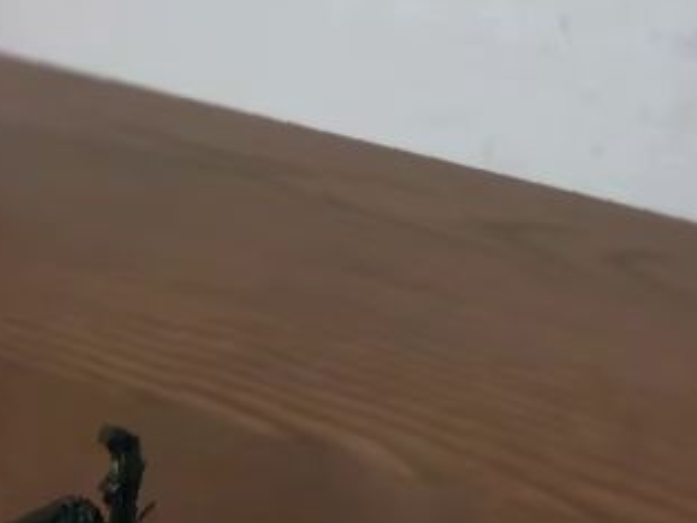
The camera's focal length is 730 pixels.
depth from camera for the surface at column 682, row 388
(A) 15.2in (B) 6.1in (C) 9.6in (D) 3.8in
(A)

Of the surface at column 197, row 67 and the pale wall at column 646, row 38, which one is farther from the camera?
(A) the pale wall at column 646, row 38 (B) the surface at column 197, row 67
(B)

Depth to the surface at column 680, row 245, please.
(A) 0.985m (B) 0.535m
(B)

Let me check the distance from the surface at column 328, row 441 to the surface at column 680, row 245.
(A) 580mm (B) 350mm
(B)

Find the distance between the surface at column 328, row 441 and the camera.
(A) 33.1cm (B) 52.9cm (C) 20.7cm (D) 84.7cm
(A)

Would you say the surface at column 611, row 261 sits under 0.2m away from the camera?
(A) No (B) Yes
(A)

